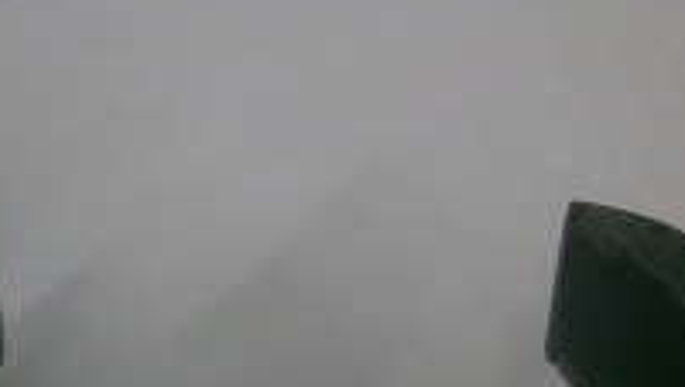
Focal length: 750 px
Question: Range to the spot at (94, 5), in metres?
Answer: 0.145 m

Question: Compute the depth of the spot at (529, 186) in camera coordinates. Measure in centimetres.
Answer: 15.7 cm

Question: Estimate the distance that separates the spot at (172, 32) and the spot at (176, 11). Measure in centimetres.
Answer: 0.6 cm

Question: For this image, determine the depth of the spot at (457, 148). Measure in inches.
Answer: 6.1 in

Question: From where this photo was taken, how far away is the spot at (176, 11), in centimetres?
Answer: 15.0 cm

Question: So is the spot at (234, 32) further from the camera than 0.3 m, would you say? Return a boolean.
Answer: False

